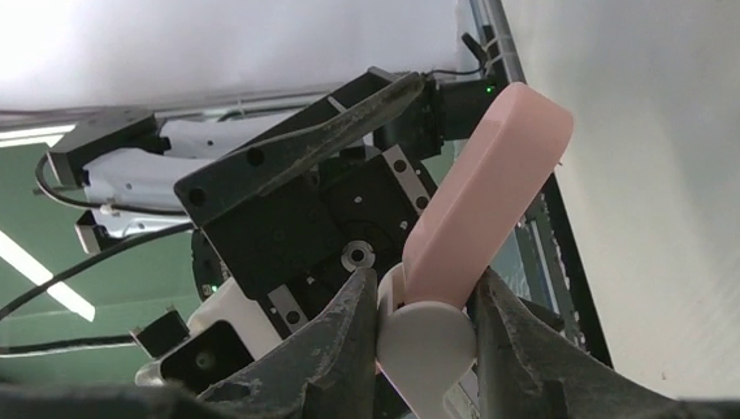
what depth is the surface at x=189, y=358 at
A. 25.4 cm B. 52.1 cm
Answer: A
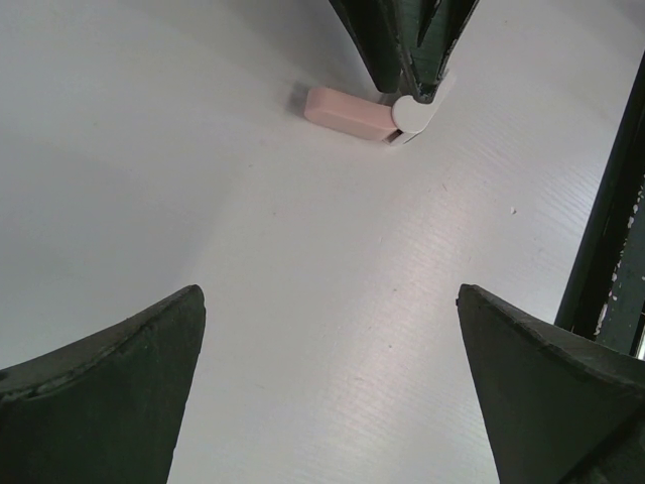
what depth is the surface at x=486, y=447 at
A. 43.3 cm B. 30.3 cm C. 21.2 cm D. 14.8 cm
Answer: B
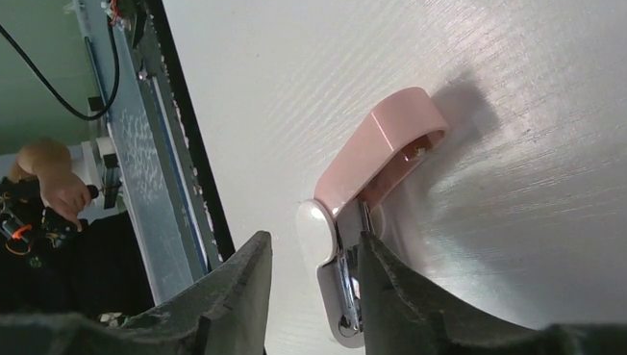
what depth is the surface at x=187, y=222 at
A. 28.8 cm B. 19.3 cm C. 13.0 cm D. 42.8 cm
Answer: D
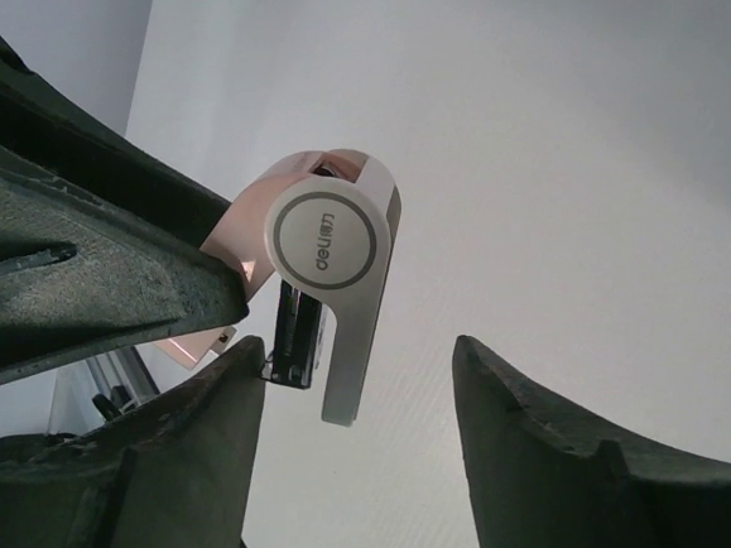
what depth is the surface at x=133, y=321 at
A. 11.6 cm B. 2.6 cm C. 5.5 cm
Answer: A
